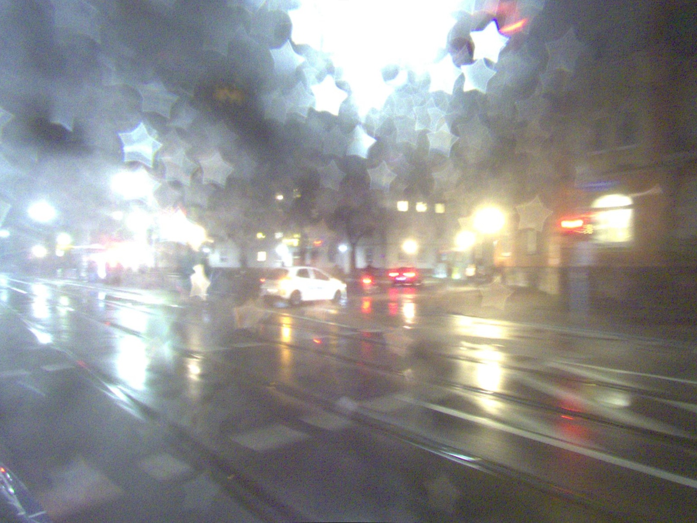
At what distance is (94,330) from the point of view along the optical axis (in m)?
9.60

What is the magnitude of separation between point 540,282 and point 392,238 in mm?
28017

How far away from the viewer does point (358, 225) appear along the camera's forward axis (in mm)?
57362

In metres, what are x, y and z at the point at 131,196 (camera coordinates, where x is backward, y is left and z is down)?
(-67.11, 33.57, -9.73)

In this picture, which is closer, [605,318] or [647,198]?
[605,318]

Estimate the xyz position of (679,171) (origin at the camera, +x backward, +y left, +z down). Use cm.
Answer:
(-1682, -1279, -336)

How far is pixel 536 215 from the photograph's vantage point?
88.4 ft

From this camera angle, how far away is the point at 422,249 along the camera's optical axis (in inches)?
2178

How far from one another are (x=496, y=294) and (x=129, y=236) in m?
60.5

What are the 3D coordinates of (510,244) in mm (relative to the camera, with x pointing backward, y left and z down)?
(-32722, -12177, -1220)

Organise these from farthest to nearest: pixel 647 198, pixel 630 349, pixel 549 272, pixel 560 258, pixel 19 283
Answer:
pixel 549 272, pixel 560 258, pixel 647 198, pixel 19 283, pixel 630 349

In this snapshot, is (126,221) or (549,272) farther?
(126,221)

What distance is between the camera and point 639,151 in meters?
17.7

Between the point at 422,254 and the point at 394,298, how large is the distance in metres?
35.2

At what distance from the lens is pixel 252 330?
51.8 feet

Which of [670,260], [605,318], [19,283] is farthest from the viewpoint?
[670,260]

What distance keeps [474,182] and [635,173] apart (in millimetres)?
7158

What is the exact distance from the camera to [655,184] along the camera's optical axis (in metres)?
17.3

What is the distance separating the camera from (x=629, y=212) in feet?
60.1

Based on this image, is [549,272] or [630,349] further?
[549,272]

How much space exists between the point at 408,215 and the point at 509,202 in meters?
22.5

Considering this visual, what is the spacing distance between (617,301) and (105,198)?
69.6 metres

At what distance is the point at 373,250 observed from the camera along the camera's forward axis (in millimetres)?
55513
